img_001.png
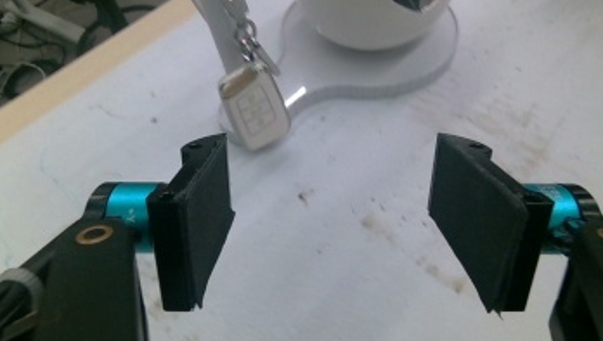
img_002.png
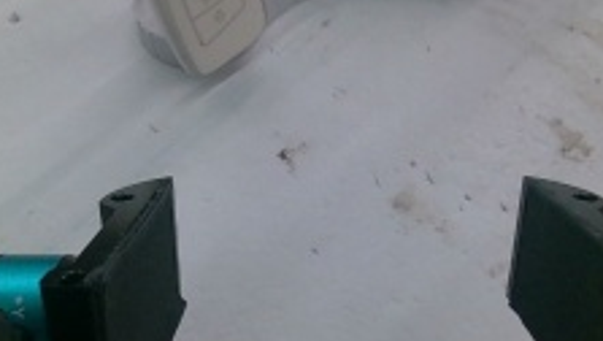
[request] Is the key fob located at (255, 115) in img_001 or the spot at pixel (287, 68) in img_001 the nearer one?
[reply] the key fob located at (255, 115) in img_001
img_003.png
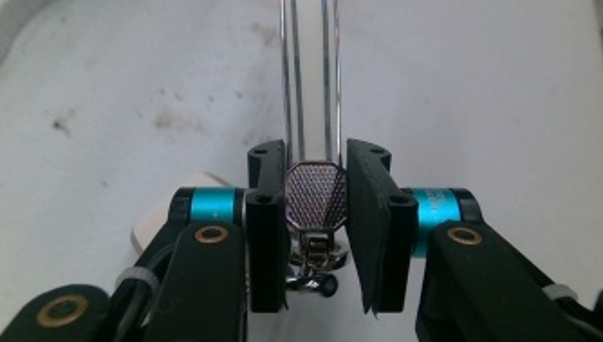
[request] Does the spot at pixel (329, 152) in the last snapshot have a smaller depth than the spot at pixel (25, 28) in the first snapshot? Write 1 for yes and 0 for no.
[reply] 1
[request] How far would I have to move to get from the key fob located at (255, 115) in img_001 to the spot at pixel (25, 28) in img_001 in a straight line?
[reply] 171.9 cm
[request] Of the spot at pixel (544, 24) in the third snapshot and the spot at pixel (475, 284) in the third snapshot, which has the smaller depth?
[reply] the spot at pixel (475, 284) in the third snapshot
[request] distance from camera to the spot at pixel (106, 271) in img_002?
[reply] 7.6 cm
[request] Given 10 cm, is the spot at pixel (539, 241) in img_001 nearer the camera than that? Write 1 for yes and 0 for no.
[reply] 1
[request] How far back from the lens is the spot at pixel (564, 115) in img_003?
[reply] 19.1 cm
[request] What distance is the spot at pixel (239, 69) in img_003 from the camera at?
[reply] 19.9 cm
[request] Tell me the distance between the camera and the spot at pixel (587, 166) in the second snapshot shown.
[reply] 23.2 cm
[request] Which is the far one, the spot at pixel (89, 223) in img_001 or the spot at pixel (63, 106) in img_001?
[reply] the spot at pixel (63, 106) in img_001
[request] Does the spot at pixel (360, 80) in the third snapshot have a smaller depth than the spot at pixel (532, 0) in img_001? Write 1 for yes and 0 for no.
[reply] 1
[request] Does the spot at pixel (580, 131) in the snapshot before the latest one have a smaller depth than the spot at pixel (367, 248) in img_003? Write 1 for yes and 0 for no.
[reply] 0
